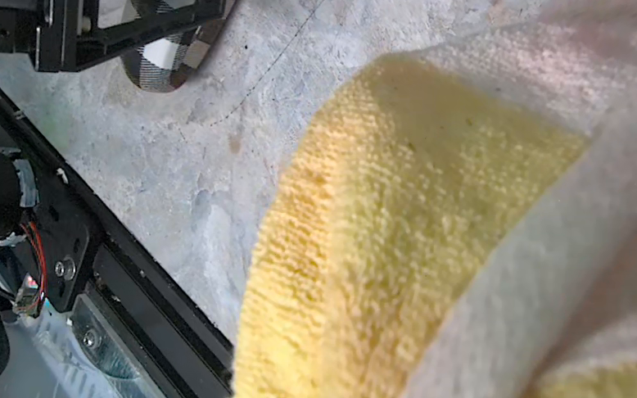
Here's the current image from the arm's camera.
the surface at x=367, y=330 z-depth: 8.0 cm.
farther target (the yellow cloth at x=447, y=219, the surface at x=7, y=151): The surface at x=7, y=151.
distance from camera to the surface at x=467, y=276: 7.8 cm.
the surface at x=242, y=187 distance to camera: 33.7 cm.
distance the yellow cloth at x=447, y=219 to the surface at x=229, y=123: 27.3 cm.
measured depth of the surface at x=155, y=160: 38.9 cm.
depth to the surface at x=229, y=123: 34.3 cm.
